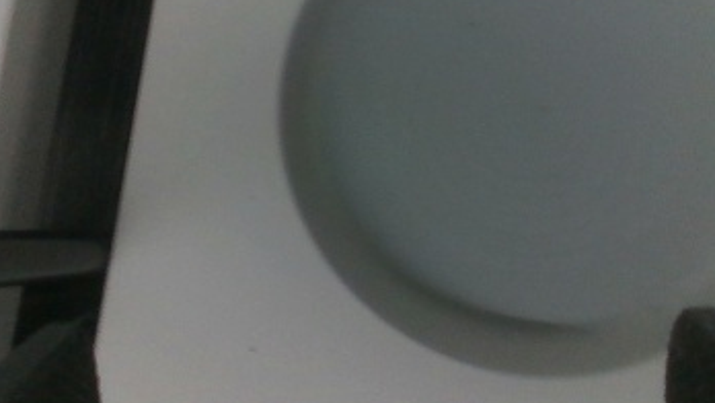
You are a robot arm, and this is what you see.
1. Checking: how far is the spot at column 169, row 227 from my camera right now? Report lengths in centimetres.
34.8
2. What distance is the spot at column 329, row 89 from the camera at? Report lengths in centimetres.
34.5
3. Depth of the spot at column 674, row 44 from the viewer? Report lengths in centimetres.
33.3
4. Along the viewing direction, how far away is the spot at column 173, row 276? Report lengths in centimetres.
34.6
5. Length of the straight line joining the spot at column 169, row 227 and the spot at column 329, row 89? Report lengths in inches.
3.1
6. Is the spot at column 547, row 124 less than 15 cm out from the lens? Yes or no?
No.
